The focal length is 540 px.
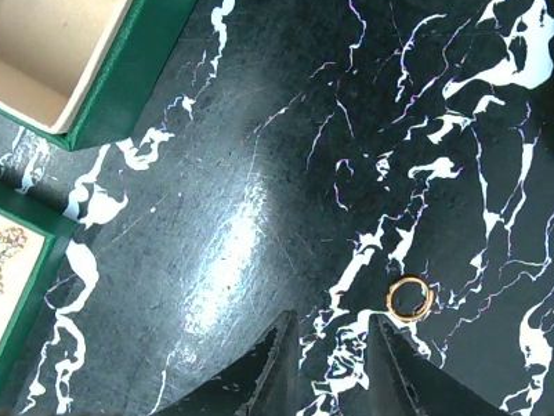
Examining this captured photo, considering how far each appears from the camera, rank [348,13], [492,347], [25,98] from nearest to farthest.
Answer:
[25,98] < [348,13] < [492,347]

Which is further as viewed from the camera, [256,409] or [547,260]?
[547,260]

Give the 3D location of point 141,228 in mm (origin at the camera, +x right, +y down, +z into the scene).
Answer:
(-60, 10, 251)

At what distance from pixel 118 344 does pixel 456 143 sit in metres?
0.183

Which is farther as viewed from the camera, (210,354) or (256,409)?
(210,354)

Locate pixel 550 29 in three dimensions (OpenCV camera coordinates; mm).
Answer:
(117, -76, 225)

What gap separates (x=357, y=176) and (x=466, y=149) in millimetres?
50

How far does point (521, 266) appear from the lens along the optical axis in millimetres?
245

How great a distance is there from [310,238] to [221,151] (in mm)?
55

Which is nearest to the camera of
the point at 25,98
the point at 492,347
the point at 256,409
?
the point at 256,409

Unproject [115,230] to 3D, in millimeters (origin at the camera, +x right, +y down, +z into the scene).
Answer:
(-72, 10, 252)

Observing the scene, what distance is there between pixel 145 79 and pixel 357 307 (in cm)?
13.5

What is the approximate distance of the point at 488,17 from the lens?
22.6 centimetres

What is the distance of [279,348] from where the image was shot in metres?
0.111

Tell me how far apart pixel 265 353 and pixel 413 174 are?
0.151m

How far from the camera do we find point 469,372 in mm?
256

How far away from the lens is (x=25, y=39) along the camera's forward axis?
0.762 ft

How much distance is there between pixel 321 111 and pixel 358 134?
1.9 cm

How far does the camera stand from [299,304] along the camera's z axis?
10.00 inches

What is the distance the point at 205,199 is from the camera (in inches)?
9.72

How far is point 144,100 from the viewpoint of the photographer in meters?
0.235

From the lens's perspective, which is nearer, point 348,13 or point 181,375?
point 348,13

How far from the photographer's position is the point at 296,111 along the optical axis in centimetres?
23.8
